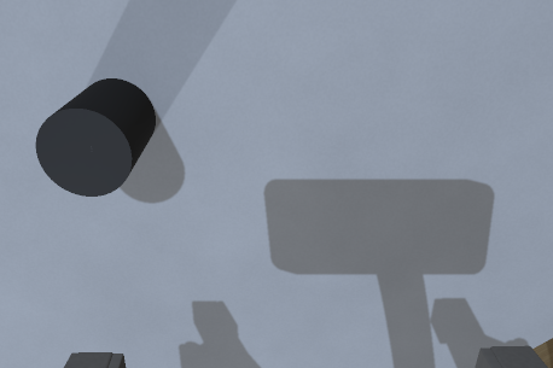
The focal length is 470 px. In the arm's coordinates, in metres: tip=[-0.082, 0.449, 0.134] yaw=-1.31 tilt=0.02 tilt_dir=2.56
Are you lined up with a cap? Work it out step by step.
Cap: pixel (97, 138)
Going straight down, the gripper lands at: (285, 222)
Gap right in the picture ≈ -0.046 m
Gap up in the picture ≈ 0.039 m
Picture right, in the arm's axes = (cos(yaw), sin(yaw)) = (cos(-1.31), sin(-1.31)) = (0.258, -0.966)
Picture up, in the arm's axes = (-sin(yaw), cos(yaw)) = (0.966, 0.258)
Move = gap right × picture right + gap up × picture up = -0.046 × (0.258, -0.966) + 0.039 × (0.966, 0.258) = (0.026, 0.054) m
New position = tip + move = (-0.082, 0.449) + (0.026, 0.054) = (-0.056, 0.503) m
Length of the move = √(0.026² + 0.054²) = 0.060 m
Lined up (within 0.02 m)? 0.060 ≥ 0.02, so no
